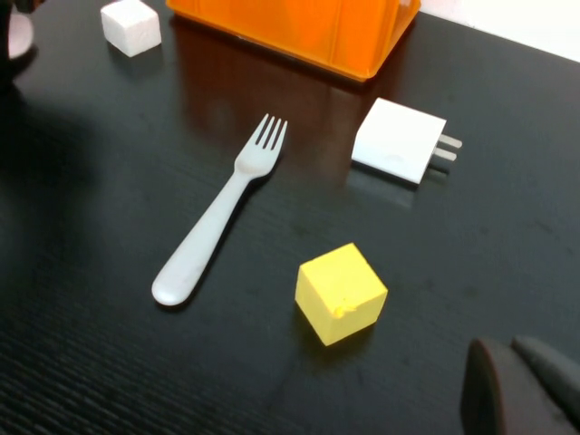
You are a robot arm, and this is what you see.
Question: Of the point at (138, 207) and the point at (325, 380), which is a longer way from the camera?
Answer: The point at (138, 207).

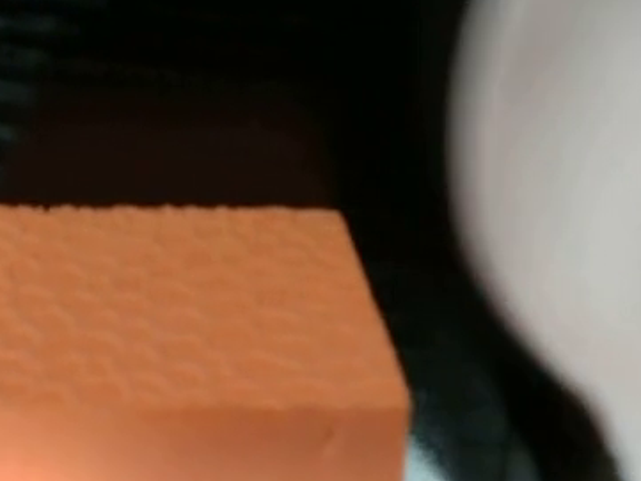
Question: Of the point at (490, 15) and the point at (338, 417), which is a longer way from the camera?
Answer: The point at (490, 15).

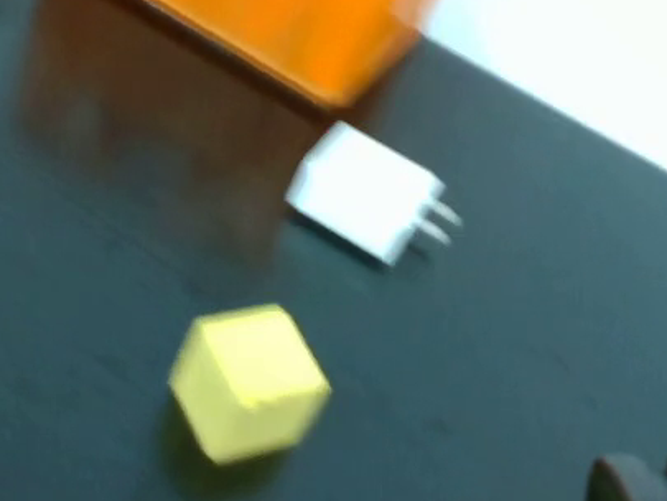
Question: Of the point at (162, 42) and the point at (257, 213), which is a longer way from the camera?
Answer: The point at (162, 42).

